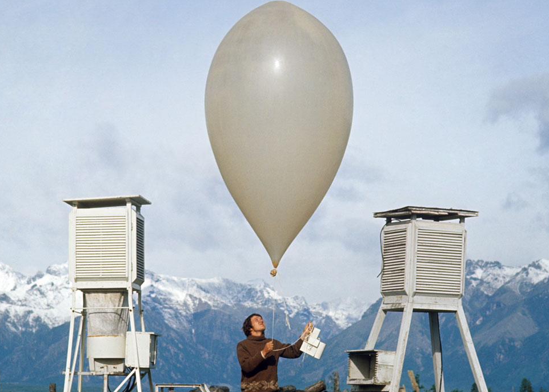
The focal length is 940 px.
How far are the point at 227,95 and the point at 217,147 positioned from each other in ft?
3.18

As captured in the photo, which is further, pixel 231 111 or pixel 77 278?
pixel 77 278

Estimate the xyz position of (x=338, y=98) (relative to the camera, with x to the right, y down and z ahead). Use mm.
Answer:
(1062, -1617, 15641)

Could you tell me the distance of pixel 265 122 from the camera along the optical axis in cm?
1503

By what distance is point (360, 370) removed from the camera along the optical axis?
877 inches

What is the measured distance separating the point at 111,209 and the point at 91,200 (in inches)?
20.5

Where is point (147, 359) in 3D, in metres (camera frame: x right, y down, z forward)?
(-3.04, 3.91, 22.58)

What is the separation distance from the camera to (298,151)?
49.7 ft

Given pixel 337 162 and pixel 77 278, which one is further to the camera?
pixel 77 278

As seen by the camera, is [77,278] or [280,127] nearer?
[280,127]

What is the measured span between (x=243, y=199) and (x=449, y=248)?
7856 millimetres

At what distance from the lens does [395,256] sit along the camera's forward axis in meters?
22.1

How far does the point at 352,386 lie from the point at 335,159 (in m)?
8.34

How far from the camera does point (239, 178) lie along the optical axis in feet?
51.1

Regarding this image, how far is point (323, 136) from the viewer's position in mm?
15431

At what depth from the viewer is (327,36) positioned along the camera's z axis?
16028 millimetres

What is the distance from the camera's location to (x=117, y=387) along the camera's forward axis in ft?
74.6

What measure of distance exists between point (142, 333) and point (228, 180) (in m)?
7.67

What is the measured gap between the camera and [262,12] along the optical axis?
16.1 m

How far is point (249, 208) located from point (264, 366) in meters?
3.55

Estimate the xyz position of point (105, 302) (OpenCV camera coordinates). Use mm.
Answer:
(-4061, 2567, 22694)
